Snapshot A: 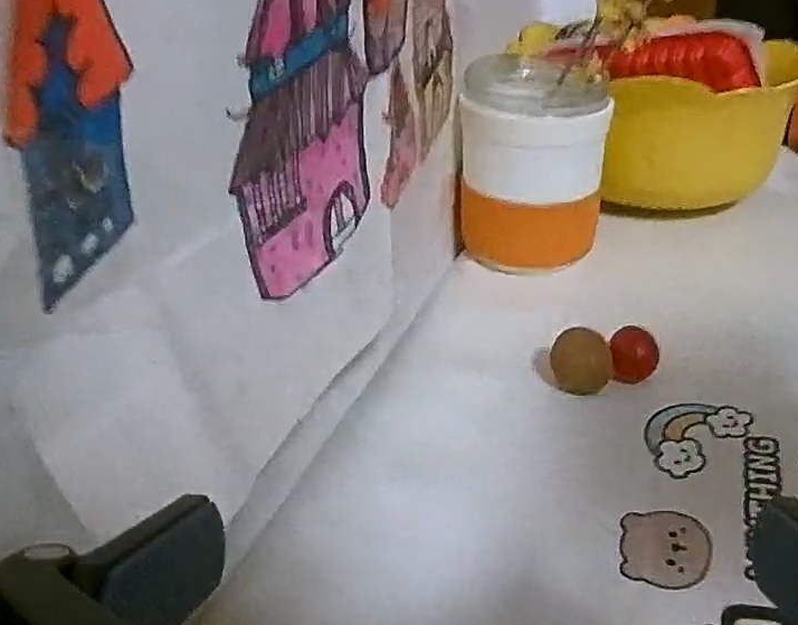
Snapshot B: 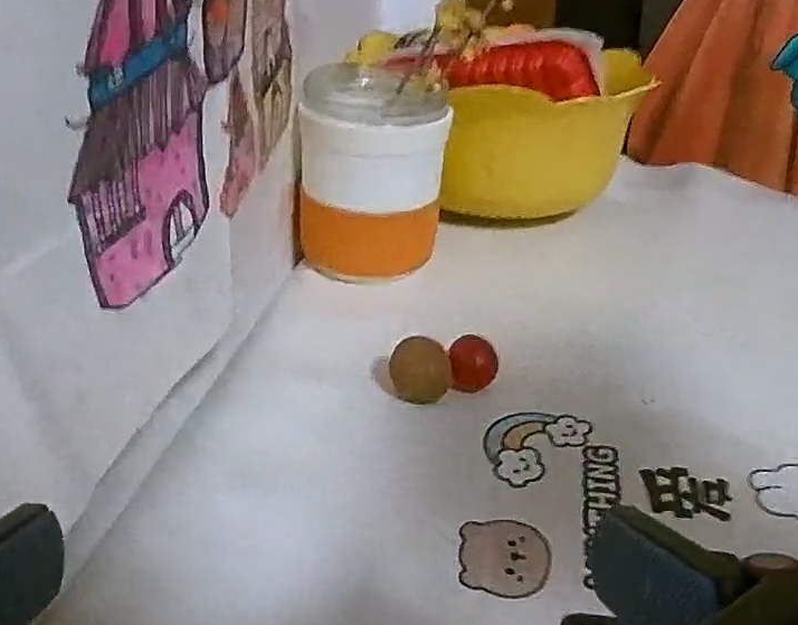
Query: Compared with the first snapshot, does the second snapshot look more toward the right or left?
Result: Right.
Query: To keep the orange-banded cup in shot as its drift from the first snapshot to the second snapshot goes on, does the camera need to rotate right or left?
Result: Left.
